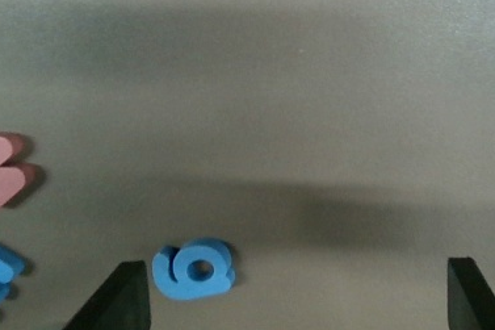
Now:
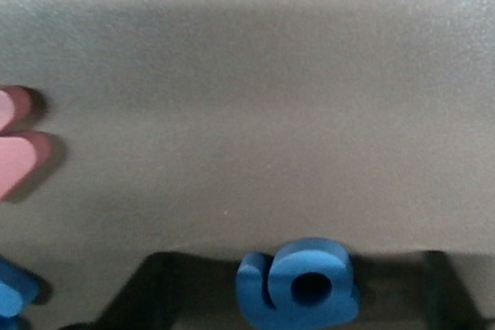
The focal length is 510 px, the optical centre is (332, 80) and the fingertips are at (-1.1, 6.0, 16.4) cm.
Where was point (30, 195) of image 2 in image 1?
[21, 203]
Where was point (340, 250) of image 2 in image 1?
[222, 246]
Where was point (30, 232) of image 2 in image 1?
[21, 227]
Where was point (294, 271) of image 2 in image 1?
[190, 258]
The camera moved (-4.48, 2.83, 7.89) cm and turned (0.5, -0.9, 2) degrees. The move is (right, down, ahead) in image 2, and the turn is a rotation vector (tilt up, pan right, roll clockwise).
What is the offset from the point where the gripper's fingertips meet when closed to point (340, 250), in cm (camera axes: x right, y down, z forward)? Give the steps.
Same point in image 1: (222, 246)
Lens distortion: small
Corrected for the turn = (222, 246) rotated by (-0.5, 0.9, -2) degrees = (236, 254)
Shift in x = 236 - 340 = -104 px
Pixels from centre = 236 - 332 = -96 px
Depth = (focal length * move right - pixels from centre * move ahead) / shift = (510 * (-4.48) - (-96) * 7.89) / (-104) = (-2284.8 - (-757.44)) / (-104) = -1527.36 / (-104) = 14.7 cm
Right of the camera = (x - centre x) * depth / focal length = (340 - 332) * 14.7 / 510 = 0.2 cm
Down from the camera = (y - centre y) * depth / focal length = (250 - 80) * 14.7 / 510 = 4.9 cm
From the fingertips = (right, down, depth) - fingertips = (0.2, 4.9, 14.7) - (-1.1, 6.0, 16.4) = (1.3, -1.1, -1.7) cm
Is that point where the fingertips would close? maybe
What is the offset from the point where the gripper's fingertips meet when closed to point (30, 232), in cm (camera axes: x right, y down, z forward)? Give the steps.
Same point in image 1: (21, 227)
Lens distortion: small
Corrected for the turn = (21, 227) rotated by (-0.5, 0.9, -2) degrees = (36, 241)
Shift in y = 241 - 232 = 9 px, too small to triangulate
Depth ≈ 14.7 cm
Right of the camera = (x - centre x) * depth / focal length = (30 - 332) * 14.7 / 510 = -8.7 cm
Down from the camera = (y - centre y) * depth / focal length = (232 - 80) * 14.7 / 510 = 4.4 cm
From the fingertips = (right, down, depth) - fingertips = (-8.7, 4.4, 14.7) - (-1.1, 6.0, 16.4) = (-7.6, -1.6, -1.7) cm
Is that point where the fingertips would close? no
